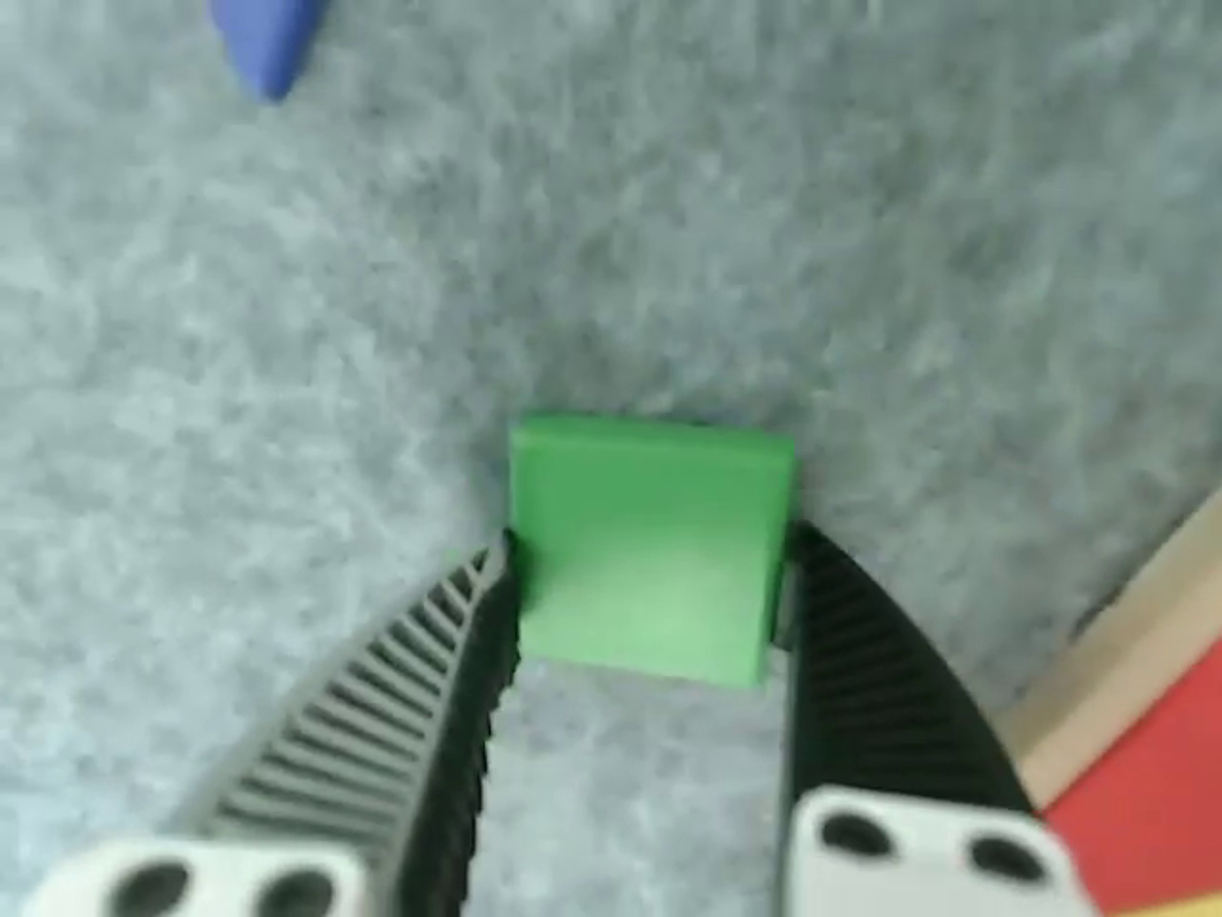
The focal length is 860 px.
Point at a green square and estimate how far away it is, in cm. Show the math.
Position in the image: (646, 524)
Edges: (514, 529), (779, 563)
Span in the image = √((779 - 514)² + (563 - 529)²) = 267 px
Physical span ≈ 3.5 cm
Distance = focal length × physical span / span in the image = 860 × 3.5 / 267 = 11.3 cm
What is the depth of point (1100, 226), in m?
0.104
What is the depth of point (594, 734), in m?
0.137
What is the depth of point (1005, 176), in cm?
10.2
